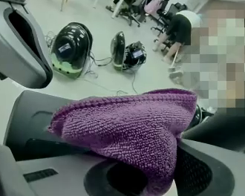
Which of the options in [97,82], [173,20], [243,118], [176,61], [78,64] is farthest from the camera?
[176,61]

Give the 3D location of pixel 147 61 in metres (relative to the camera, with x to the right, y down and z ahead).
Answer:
(0.421, -0.639, 1.864)

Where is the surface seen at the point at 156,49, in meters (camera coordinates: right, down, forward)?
(0.699, -1.078, 2.266)

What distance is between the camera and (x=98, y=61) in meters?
1.34

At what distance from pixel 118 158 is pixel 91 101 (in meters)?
0.05

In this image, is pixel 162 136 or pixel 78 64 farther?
pixel 78 64

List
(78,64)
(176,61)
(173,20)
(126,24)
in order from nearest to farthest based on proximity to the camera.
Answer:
1. (78,64)
2. (173,20)
3. (176,61)
4. (126,24)

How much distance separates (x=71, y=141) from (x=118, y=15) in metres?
3.27

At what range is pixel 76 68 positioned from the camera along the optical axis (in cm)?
94.6

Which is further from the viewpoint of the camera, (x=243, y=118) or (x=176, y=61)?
(x=176, y=61)

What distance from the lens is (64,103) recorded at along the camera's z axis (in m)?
0.25

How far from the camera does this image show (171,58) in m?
2.12

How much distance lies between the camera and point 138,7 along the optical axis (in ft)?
7.07

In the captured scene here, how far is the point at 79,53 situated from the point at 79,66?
114 mm

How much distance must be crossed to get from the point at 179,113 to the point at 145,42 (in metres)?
2.62

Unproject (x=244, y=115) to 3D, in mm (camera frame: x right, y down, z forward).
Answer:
(110, 22, 65)

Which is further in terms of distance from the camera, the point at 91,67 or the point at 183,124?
the point at 91,67

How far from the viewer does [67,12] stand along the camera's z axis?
163.6cm

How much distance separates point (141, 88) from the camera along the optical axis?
1.38 meters

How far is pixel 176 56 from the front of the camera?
2023 mm

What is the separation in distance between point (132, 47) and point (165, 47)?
169.1 cm

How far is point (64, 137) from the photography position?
0.296 feet

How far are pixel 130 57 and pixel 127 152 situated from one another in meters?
1.27
